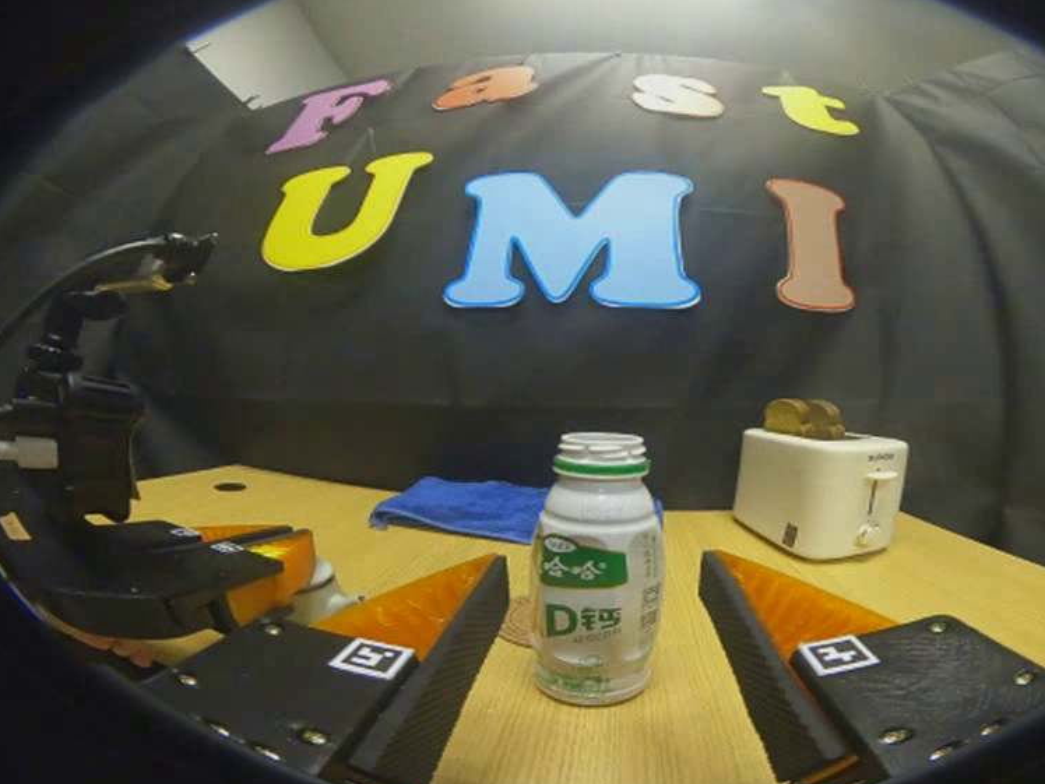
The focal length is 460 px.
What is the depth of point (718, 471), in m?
0.596
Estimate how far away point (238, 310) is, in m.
0.641
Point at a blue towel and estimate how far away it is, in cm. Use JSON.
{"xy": [465, 507], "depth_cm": 48.7}
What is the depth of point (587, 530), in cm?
16.9
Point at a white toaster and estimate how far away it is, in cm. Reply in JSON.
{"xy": [819, 487], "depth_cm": 36.8}
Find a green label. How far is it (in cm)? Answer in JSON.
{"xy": [577, 566], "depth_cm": 17.0}
